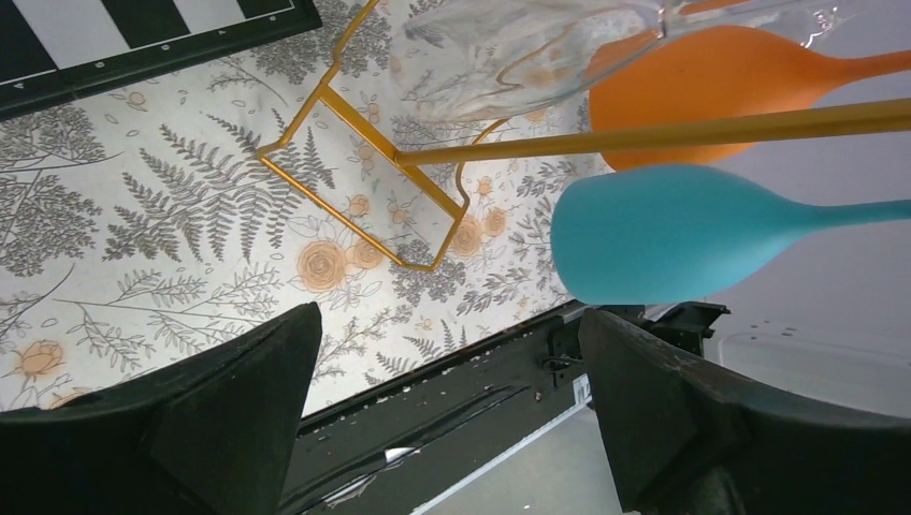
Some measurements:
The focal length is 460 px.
distance from fingertips to the floral cloth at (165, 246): 0.237 m
